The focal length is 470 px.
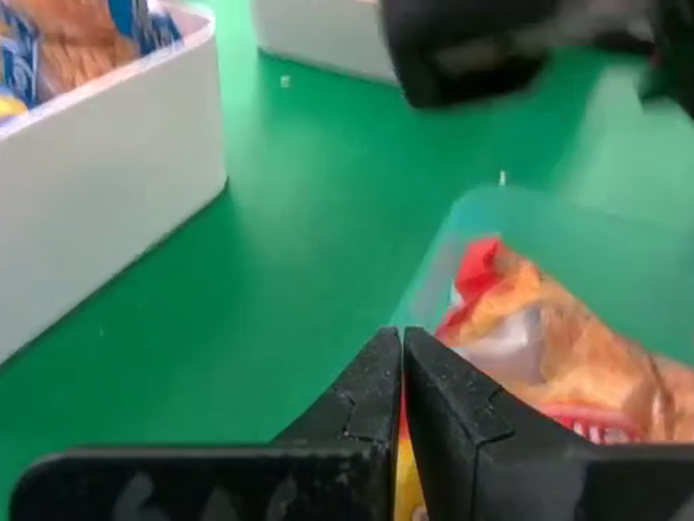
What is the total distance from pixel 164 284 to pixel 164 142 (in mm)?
61

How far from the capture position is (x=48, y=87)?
19.8 cm

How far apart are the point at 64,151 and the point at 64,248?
1.53 inches

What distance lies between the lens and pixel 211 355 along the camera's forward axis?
185 millimetres

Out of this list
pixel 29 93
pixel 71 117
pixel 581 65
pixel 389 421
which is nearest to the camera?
pixel 389 421

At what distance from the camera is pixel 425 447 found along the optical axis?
81 mm

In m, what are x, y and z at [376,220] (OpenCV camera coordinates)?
(0.015, -0.020, 0.238)

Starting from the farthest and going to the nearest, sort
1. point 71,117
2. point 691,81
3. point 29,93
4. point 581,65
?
1. point 581,65
2. point 29,93
3. point 71,117
4. point 691,81

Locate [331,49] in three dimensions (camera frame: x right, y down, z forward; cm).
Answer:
(-1.1, -14.7, 32.9)

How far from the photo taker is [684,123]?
297 millimetres

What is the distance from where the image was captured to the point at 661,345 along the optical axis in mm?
188

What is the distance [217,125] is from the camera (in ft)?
0.730

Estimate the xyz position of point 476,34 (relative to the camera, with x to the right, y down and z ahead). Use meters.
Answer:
(0.021, -0.036, 0.075)

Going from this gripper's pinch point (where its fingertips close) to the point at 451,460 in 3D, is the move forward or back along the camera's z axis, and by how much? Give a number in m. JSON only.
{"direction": "back", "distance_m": 0.042}

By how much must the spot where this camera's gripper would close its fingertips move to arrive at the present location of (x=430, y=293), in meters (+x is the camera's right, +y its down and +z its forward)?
(0.024, -0.006, 0.098)

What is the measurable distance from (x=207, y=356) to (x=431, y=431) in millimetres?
128

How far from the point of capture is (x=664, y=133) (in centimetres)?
29.0

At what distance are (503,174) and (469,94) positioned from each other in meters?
0.153

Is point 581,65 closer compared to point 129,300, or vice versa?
point 129,300

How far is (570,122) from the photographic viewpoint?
29.9cm

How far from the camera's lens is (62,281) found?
0.609 ft

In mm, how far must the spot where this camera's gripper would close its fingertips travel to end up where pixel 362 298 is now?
95

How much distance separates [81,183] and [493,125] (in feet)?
0.769

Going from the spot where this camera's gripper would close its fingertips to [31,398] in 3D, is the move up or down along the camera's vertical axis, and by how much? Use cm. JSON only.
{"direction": "down", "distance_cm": 3.1}

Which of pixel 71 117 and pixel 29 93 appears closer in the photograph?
pixel 71 117

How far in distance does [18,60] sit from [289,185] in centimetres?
12.8

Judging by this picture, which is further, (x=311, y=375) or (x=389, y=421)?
(x=311, y=375)
